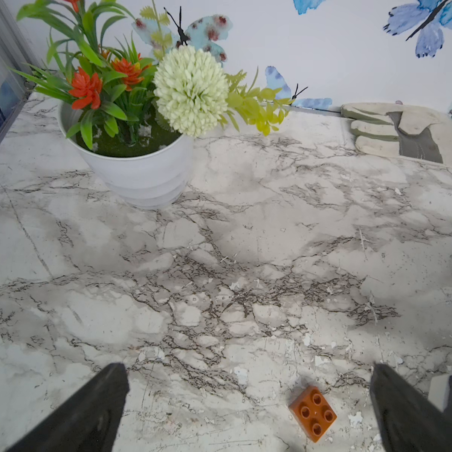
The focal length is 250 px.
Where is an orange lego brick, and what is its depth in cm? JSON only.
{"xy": [315, 415], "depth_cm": 24.2}
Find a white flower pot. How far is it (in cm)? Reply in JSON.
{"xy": [149, 179], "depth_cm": 25.9}
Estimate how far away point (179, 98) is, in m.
0.20
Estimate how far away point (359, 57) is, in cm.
40.8
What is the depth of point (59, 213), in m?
0.32
